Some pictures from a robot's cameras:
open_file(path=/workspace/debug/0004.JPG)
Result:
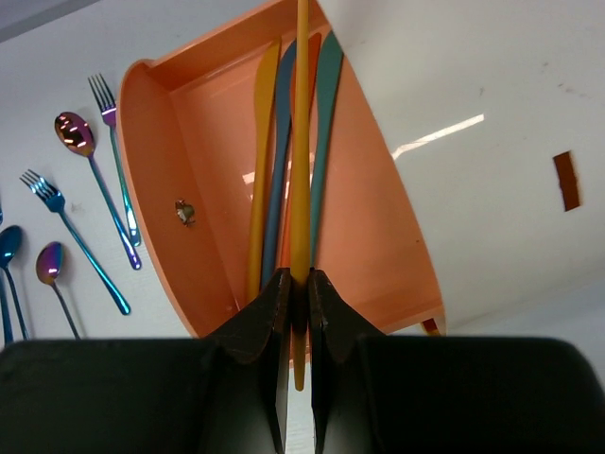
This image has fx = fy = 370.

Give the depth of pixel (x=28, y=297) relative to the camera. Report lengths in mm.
443
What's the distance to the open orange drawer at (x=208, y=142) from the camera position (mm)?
231
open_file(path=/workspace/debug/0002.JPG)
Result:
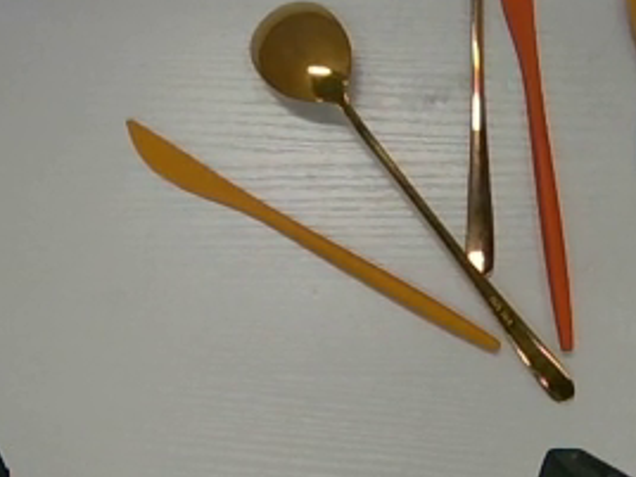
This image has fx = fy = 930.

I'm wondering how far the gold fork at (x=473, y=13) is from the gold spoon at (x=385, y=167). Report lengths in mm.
74
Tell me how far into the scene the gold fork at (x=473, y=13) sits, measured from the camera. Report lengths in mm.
404
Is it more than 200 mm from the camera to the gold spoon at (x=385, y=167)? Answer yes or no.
yes
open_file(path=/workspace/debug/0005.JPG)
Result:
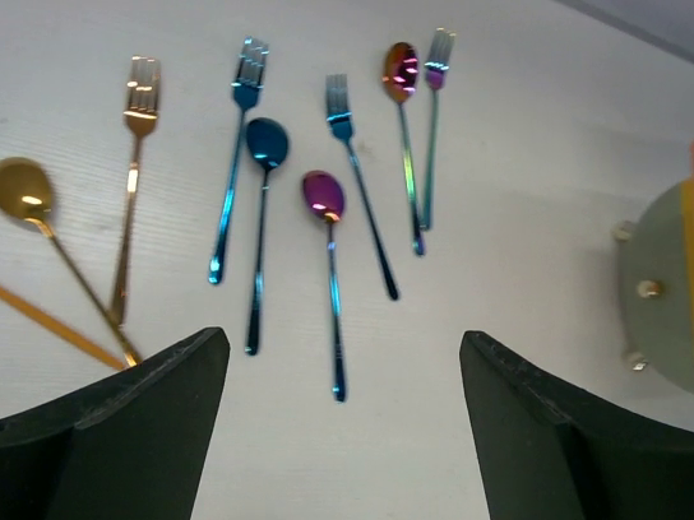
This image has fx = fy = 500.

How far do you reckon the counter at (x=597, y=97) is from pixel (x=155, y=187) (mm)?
528
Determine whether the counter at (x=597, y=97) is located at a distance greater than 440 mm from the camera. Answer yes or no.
yes
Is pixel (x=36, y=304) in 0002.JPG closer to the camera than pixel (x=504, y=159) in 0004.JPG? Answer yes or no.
no
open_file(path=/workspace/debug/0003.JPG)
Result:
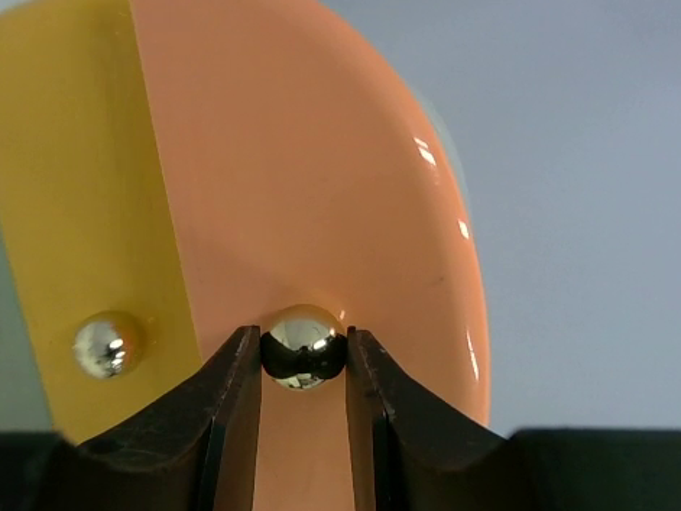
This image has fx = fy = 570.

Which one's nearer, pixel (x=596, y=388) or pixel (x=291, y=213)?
pixel (x=291, y=213)
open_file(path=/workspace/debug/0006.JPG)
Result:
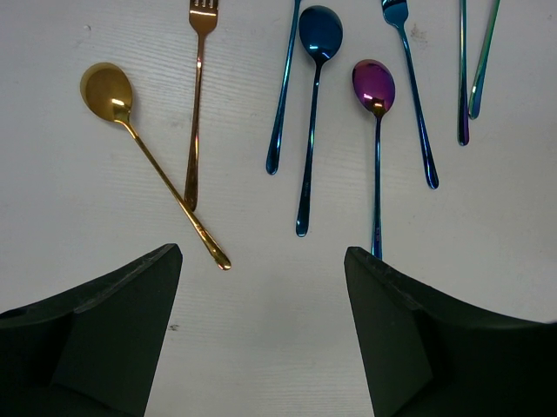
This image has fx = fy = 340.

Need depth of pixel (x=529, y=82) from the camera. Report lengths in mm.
334
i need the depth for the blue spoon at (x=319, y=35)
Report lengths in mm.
288
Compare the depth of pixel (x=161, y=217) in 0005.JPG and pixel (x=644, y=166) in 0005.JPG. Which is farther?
pixel (x=644, y=166) in 0005.JPG
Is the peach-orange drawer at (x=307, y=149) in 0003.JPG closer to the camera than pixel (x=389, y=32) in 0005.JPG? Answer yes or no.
yes
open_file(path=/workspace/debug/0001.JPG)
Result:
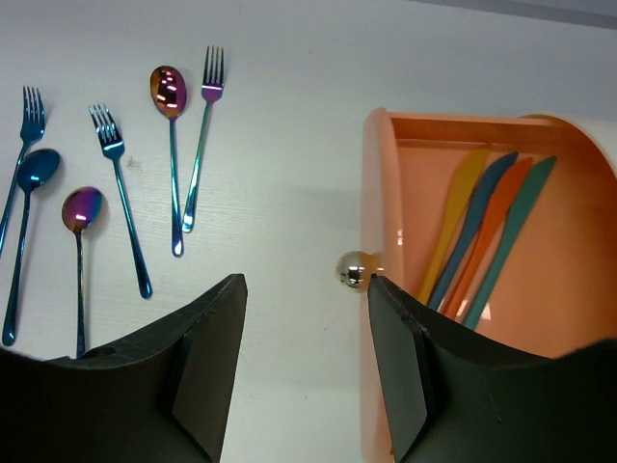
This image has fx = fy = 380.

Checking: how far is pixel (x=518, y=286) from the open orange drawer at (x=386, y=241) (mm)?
116
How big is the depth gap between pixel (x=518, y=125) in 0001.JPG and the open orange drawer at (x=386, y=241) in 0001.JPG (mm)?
56
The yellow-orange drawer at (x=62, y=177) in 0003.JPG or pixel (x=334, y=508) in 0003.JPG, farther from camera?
yellow-orange drawer at (x=62, y=177) in 0003.JPG
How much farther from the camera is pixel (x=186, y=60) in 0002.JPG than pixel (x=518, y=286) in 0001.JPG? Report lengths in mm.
191
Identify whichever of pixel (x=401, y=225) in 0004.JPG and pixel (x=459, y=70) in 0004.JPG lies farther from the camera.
pixel (x=401, y=225) in 0004.JPG
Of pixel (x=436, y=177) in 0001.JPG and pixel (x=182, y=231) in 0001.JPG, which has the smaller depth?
pixel (x=436, y=177) in 0001.JPG
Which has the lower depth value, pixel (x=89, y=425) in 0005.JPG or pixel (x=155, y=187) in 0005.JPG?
pixel (x=89, y=425) in 0005.JPG
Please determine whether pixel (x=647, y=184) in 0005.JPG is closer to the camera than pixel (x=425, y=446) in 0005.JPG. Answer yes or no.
no
